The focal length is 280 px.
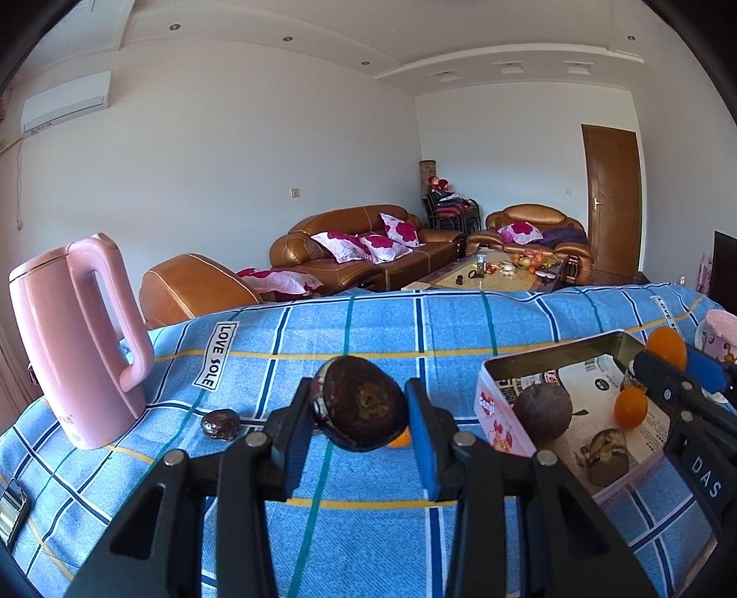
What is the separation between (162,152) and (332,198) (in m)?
1.818

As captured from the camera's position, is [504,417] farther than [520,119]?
No

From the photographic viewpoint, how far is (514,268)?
64.68 inches

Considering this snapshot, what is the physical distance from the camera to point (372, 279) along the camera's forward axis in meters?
2.058

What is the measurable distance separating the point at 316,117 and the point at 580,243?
10.514 feet

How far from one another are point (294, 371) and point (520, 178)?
4.220m

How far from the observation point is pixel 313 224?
247.8 centimetres

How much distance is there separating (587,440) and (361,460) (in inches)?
7.43

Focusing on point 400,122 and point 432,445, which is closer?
point 432,445

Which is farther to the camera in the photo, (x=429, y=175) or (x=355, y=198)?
(x=429, y=175)

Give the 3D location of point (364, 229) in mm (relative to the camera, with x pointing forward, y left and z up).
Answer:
(2784, -39, 867)

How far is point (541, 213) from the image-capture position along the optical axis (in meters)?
2.910

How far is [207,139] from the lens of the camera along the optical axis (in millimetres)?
1713

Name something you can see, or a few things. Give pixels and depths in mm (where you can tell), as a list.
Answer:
- phone [11, 506]
- pink kettle [76, 340]
- dark brown fruit [361, 409]: 98 mm
- dark round fruit [542, 407]: 160 mm
- pink tin box [495, 413]: 179 mm
- dark wrinkled fruit [219, 424]: 208 mm

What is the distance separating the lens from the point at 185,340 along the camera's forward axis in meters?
0.327

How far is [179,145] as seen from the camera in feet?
5.111

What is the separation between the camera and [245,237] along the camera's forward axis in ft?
7.247

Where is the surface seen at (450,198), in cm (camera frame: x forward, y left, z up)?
(350.3, -124.3, 160.8)
